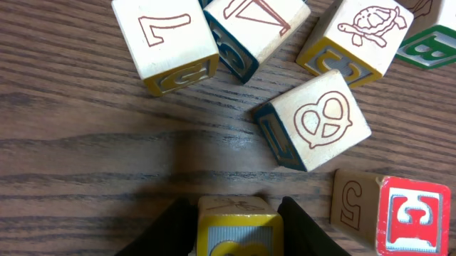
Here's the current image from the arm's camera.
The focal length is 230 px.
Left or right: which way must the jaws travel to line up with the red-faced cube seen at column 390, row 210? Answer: The answer is right.
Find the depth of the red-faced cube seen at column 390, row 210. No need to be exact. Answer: 0.09 meters.
